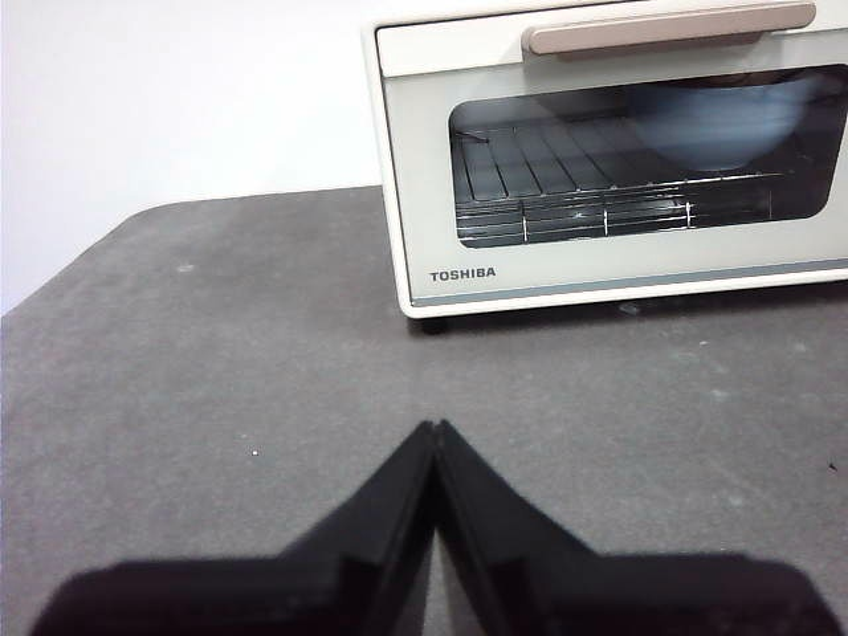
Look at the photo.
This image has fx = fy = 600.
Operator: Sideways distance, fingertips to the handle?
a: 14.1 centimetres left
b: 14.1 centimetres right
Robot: b
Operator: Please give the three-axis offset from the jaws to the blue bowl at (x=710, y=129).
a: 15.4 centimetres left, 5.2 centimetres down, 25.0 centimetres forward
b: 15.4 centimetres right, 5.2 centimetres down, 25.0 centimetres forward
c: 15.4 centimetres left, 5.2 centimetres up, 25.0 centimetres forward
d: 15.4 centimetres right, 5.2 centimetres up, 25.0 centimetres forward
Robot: d
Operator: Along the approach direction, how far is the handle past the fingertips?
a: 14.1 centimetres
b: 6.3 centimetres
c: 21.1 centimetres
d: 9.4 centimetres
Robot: c
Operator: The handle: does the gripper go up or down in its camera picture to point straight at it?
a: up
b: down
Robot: a
